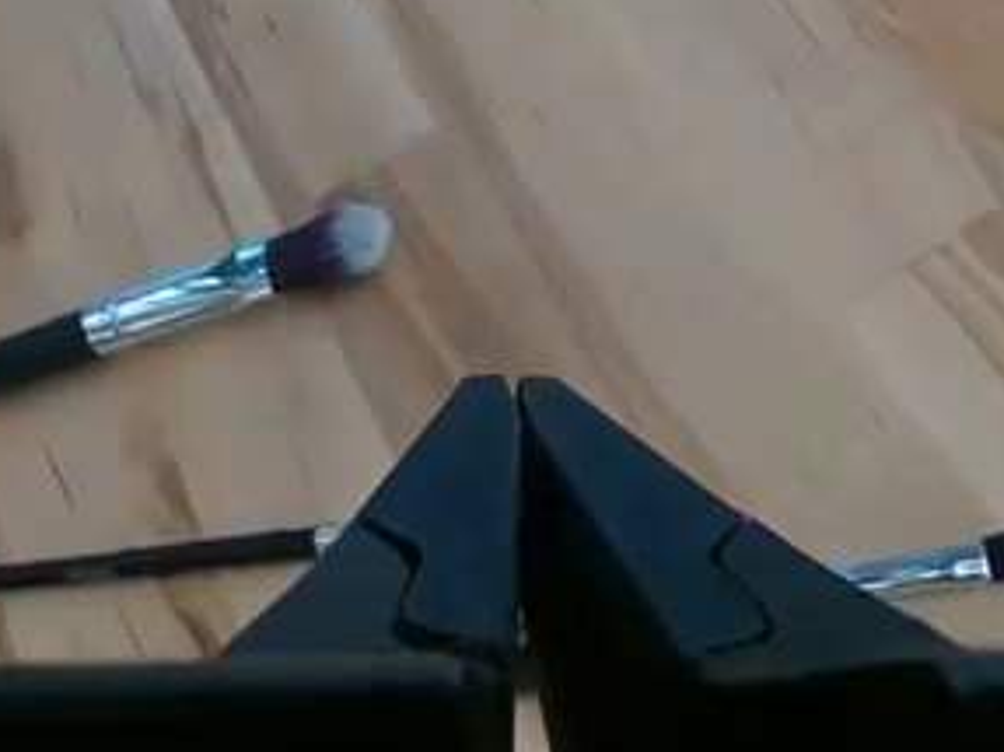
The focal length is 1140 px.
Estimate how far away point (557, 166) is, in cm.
25.0
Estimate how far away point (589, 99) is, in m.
0.26
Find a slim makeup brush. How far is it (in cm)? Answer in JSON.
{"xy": [334, 246], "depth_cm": 24.9}
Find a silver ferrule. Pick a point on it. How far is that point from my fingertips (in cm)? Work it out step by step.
Where the fingertips would meet: pixel (530, 417), depth ≈ 10.9 cm
Silver ferrule: pixel (215, 288), depth ≈ 25.7 cm
Ahead = object depth - fingertip depth = 25.7 - 10.9 = 14.8 cm
Right of the fingertips ≈ -5.7 cm
Down from the fingertips ≈ -0.4 cm
Distance = √(ahead² + right² + down²) = √(14.8² + (-5.7)² + (-0.4)²) = 15.9 cm
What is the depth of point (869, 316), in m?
0.21
